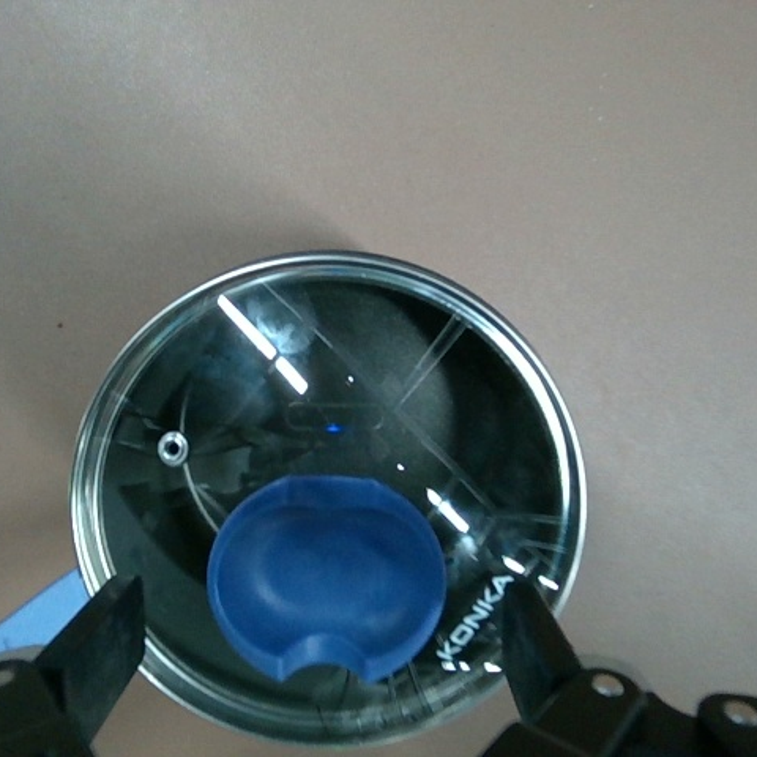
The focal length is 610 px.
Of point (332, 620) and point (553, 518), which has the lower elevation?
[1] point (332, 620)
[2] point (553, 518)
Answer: [2] point (553, 518)
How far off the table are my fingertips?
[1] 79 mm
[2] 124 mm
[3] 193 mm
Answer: [2] 124 mm
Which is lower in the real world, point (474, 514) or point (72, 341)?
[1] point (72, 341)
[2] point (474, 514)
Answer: [1] point (72, 341)
